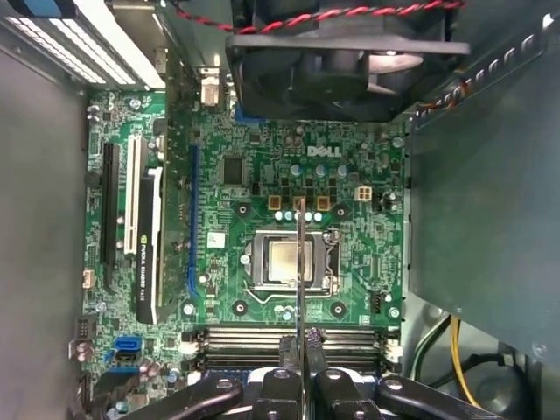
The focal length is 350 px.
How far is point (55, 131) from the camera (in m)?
0.231
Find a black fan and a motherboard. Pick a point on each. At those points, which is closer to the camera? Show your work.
Black fan: pixel (356, 69), depth ≈ 15.6 cm
Motherboard: pixel (197, 187), depth ≈ 26.2 cm
Depths: 15.6 < 26.2
Closer: black fan
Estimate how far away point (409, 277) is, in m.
0.276
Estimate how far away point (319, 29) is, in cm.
12.3
